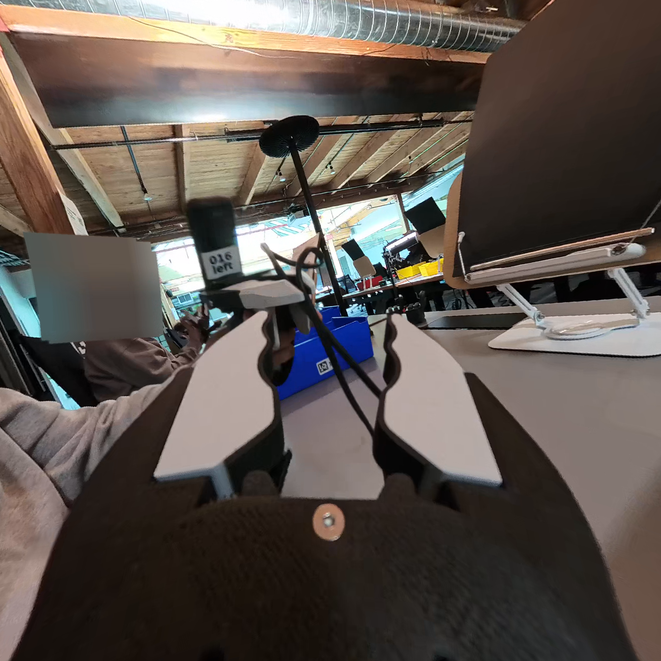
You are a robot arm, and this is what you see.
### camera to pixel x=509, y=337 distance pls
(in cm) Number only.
52.4

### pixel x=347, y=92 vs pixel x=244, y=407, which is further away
pixel x=347, y=92

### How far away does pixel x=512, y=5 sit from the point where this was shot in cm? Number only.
310.2

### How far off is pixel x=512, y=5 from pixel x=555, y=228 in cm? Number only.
475.8

